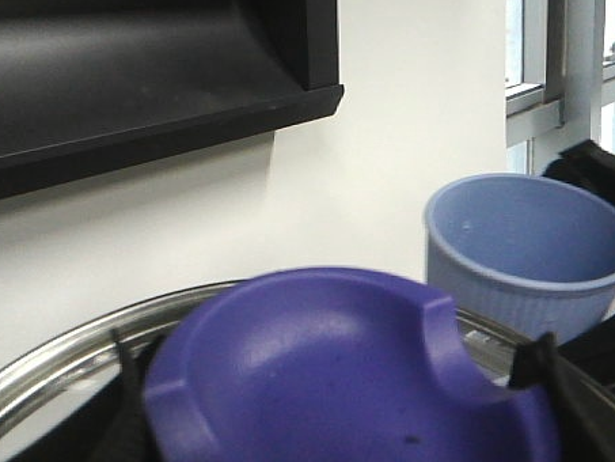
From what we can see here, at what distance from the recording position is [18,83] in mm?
366

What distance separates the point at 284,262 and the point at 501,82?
391mm

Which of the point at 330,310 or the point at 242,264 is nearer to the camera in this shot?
the point at 330,310

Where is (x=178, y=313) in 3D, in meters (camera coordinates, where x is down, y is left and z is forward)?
(0.024, 0.038, 0.203)

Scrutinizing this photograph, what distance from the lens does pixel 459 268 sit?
0.264m

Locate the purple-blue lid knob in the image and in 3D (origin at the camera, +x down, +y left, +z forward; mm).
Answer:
[353,413], at (27, -7, 100)

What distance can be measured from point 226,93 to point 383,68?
0.751 ft

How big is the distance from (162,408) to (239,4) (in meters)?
0.436

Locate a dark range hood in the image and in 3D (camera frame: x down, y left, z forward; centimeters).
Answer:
(92, 34), at (-11.7, 12.7, 40.4)

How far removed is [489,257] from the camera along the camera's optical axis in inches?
12.23

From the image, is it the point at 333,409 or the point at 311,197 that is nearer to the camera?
the point at 333,409

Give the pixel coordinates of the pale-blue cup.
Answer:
(527, 252)

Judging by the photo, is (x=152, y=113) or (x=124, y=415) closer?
(x=124, y=415)

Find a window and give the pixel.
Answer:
(596, 6)

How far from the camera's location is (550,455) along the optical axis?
0.290 feet

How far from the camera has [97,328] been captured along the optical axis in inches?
7.64

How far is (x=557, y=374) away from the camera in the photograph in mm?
101

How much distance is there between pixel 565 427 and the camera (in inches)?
3.72

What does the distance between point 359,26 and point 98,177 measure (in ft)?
0.905

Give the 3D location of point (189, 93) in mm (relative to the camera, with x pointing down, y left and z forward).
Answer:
(-88, 75, 431)

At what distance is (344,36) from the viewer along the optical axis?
58.0cm
